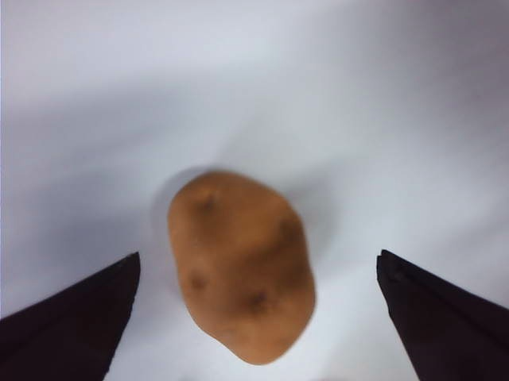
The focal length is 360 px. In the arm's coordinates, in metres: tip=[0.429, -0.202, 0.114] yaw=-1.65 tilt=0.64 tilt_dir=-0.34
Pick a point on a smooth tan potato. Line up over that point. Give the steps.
Smooth tan potato: at (238, 266)
Spot straight below the gripper: (249, 267)
Error right in the image ~ -0.004 m
Error up in the image ~ 0.001 m
Image right, in the arm's axes = (cos(yaw), sin(yaw)) = (cos(-1.65), sin(-1.65)) = (-0.079, -0.997)
Image up, in the arm's axes = (-sin(yaw), cos(yaw)) = (0.997, -0.079)
Move = error right * image right + error up * image up = -0.004 * (-0.079, -0.997) + 0.001 * (0.997, -0.079) = (0.001, 0.004) m
Target = tip + move = (0.429, -0.202) + (0.001, 0.004) = (0.430, -0.198) m
Length of the move = sqrt(0.001**2 + 0.004**2) = 0.004 m
Lined up already (within 0.02 m)? 0.004 < 0.02, so yes
